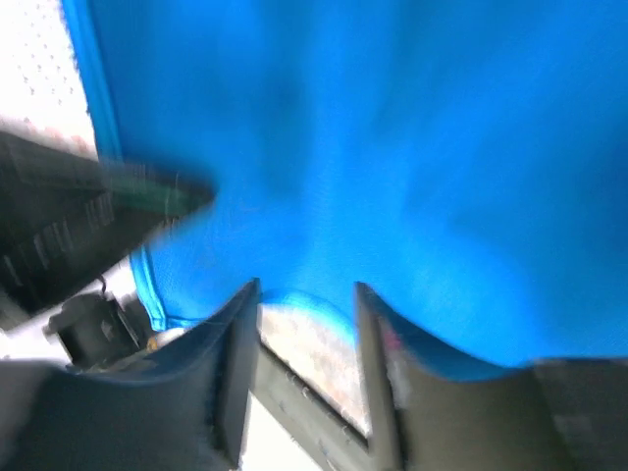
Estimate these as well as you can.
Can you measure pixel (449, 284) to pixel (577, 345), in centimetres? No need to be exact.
5
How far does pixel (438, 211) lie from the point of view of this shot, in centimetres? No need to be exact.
16
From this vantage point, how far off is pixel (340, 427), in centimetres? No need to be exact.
33
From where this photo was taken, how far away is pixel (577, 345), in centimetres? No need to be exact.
14
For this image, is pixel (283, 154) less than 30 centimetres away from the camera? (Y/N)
Y
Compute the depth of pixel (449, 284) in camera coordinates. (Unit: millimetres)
172
